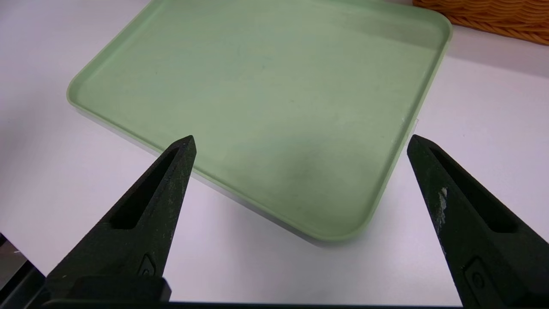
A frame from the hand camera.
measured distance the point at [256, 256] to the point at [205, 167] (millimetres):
98
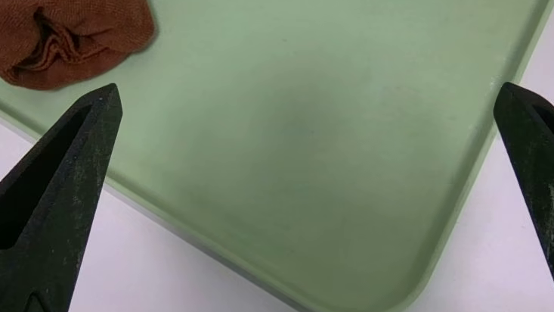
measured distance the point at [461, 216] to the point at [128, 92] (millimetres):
178
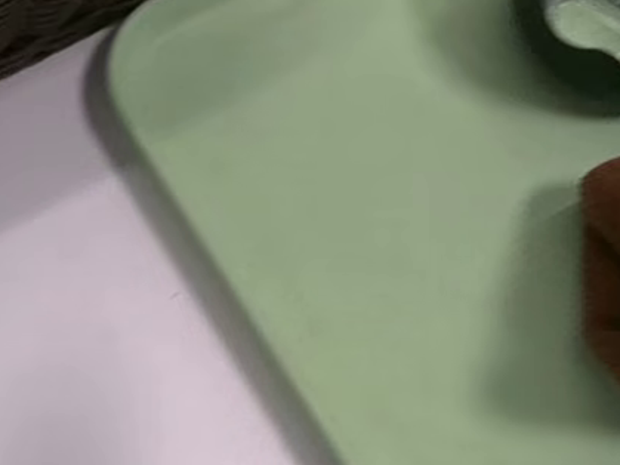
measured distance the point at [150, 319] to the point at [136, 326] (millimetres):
4
